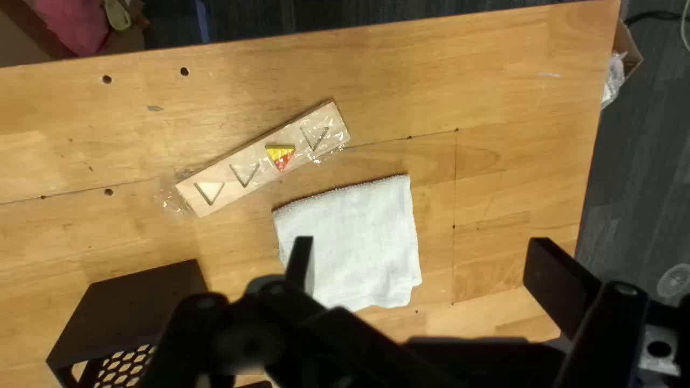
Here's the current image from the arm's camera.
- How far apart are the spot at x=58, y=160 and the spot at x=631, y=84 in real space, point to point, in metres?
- About 1.878 metres apart.
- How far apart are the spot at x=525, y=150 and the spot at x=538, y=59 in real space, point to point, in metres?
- About 0.127 metres apart.
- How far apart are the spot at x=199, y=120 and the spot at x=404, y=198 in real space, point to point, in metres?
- About 0.286 metres apart.
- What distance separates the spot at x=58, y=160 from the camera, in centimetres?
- The spot at x=58, y=160 sits about 44.6 centimetres away.
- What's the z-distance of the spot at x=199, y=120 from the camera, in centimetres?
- It's about 46.2 centimetres away.
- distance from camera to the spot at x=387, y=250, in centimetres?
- Its depth is about 58.5 centimetres.
